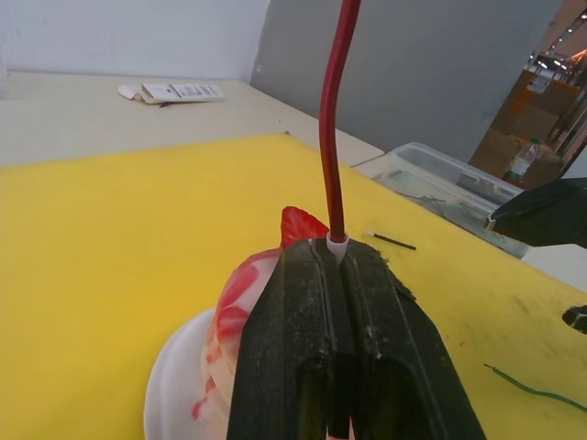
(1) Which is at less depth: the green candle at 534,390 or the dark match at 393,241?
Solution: The green candle is nearer the lens.
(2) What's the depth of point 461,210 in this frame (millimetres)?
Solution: 434mm from the camera.
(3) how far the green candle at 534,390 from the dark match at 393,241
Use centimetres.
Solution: My estimate is 15.7cm.
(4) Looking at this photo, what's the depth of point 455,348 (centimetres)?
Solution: It's 24.5cm away.
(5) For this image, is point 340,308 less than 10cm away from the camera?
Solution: Yes.
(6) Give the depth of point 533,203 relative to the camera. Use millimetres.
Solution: Roughly 135mm from the viewpoint.
